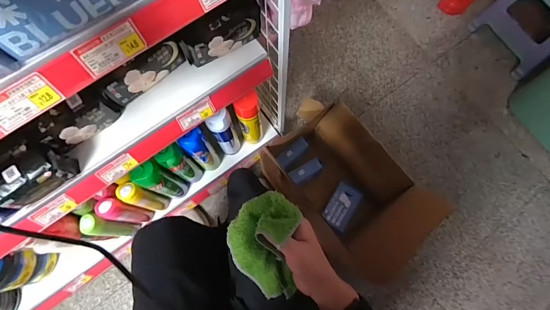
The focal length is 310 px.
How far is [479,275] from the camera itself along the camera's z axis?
100.3 centimetres

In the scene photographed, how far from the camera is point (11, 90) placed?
0.333 metres

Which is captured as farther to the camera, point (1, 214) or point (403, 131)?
point (403, 131)

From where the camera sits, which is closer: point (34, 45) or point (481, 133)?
point (34, 45)

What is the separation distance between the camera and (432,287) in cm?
99.8

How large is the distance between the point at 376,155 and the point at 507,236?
53.1 centimetres

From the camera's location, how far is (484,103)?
110.7cm

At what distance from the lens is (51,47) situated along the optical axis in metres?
0.333

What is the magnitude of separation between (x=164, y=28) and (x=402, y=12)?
1135 millimetres

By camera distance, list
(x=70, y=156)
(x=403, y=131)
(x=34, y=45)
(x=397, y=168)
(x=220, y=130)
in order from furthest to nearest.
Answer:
(x=403, y=131) → (x=397, y=168) → (x=220, y=130) → (x=70, y=156) → (x=34, y=45)

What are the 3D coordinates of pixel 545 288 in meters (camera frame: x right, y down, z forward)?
(0.852, 0.420, 0.991)

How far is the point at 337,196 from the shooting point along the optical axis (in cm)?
102.3

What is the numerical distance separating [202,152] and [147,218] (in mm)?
301

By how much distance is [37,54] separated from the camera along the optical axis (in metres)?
0.330

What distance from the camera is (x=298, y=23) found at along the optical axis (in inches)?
25.53

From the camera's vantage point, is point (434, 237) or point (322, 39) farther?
point (322, 39)

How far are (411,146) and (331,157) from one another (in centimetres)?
30.2

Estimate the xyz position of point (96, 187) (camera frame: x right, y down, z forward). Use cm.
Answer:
(-33.6, 6.2, 59.1)

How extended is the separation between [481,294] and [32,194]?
1.206 meters

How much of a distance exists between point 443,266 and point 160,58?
3.342ft

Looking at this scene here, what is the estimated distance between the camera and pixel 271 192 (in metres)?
0.429

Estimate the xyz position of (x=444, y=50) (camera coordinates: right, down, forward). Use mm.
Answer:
(641, -396, 1187)

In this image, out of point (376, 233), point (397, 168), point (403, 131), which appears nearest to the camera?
point (397, 168)
